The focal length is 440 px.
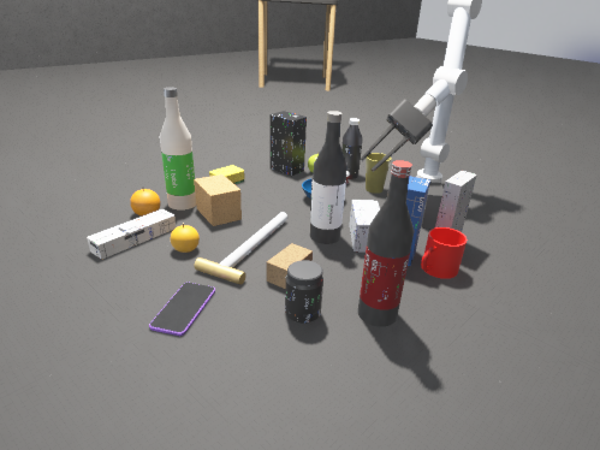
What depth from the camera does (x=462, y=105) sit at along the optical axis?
2.395 meters

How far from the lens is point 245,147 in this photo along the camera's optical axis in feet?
5.371

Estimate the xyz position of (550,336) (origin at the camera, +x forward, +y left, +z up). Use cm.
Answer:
(79.0, -46.2, -20.5)

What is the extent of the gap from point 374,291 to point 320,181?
31.6cm

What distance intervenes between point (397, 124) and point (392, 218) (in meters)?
0.504

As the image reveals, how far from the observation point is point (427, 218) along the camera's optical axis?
112.5cm

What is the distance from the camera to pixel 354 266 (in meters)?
0.970

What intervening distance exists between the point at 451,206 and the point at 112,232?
0.758 meters

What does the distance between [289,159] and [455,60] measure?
546 mm

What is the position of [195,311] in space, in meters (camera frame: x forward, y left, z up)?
(0.806, 0.192, -0.158)

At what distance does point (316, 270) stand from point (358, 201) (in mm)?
367

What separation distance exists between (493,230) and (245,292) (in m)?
0.687

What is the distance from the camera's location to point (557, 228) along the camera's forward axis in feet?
3.845

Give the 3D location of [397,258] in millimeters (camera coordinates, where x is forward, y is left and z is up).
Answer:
(727, -163, -55)

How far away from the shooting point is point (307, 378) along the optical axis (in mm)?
685

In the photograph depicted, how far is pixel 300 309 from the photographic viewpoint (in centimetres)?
77.8

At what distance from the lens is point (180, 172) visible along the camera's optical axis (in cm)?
112.9

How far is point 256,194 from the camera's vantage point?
1.283 m
